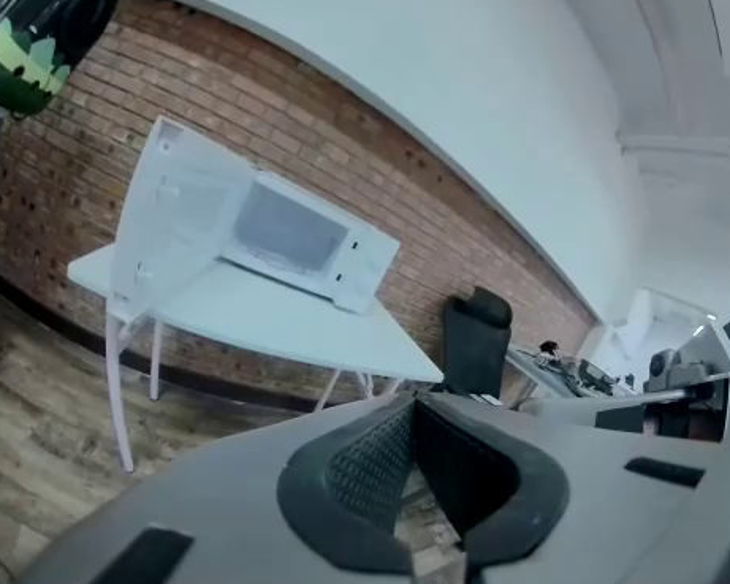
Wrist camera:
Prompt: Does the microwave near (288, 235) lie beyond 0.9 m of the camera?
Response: no

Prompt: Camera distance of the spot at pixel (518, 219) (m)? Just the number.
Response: 1.019

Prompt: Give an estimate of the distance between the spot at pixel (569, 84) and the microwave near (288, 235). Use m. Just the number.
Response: 1.735

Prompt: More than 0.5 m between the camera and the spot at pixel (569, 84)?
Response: yes

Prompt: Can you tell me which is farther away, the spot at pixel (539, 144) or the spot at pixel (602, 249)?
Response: spot at pixel (602, 249)

